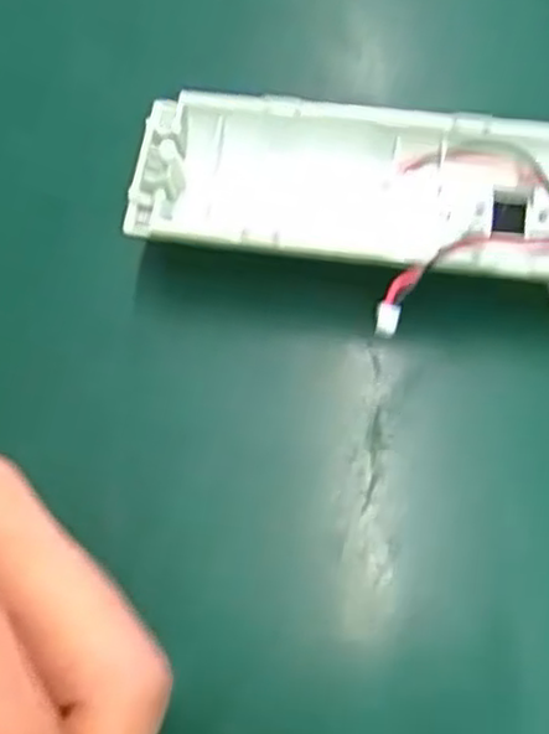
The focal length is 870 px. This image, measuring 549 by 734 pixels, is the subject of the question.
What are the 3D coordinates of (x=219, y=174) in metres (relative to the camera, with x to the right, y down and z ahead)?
(-0.015, -0.056, 0.255)

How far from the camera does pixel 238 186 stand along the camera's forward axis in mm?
256

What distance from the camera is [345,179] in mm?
245

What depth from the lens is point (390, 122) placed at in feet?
0.749

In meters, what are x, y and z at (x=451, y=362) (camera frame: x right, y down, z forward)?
(0.058, -0.001, 0.281)

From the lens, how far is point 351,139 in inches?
9.23

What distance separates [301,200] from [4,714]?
0.530ft

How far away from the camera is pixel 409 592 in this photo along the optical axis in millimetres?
347

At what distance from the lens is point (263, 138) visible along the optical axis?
24.2cm

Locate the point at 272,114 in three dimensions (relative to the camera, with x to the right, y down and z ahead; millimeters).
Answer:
(0, -67, 234)

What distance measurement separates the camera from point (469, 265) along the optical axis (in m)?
0.213

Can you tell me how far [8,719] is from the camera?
141 millimetres

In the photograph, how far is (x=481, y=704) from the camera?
1.121ft
